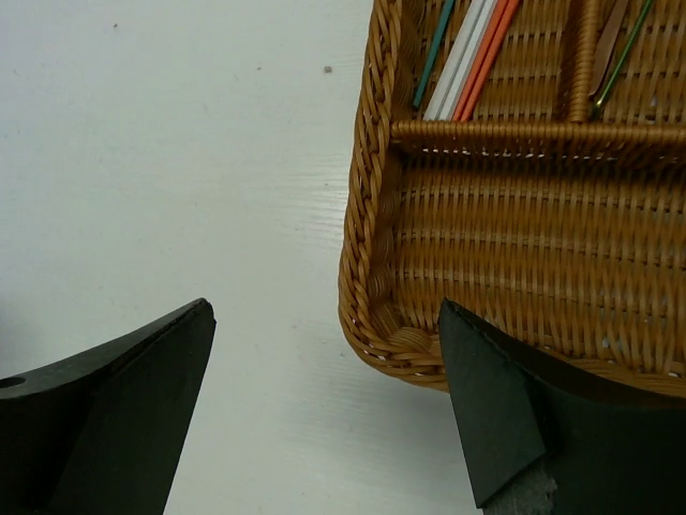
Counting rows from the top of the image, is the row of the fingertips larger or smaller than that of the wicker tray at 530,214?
The row number is larger for the fingertips.
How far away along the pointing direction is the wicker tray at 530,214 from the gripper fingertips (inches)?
Along the gripper's pointing direction, the wicker tray at 530,214 lies ahead of the fingertips by 3.8 in.
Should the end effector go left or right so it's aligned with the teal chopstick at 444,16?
For alignment with the teal chopstick at 444,16, the direction of travel is right.
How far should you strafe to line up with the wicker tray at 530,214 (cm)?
The side-to-side move that centers the gripper on the wicker tray at 530,214 is 11.5 cm right.
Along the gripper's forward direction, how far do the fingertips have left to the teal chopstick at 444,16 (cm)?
Along the tool axis, the teal chopstick at 444,16 sits beyond the tool tip by 19.9 cm.
